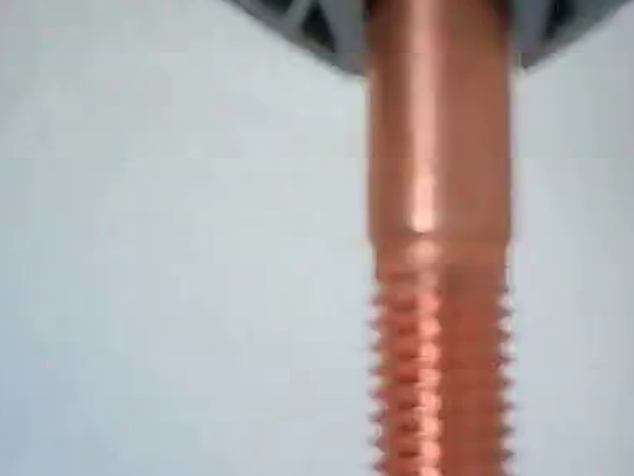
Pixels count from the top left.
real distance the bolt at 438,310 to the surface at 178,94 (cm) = 10
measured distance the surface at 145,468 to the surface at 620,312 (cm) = 14
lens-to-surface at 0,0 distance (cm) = 14
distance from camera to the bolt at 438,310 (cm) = 9
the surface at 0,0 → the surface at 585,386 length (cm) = 19
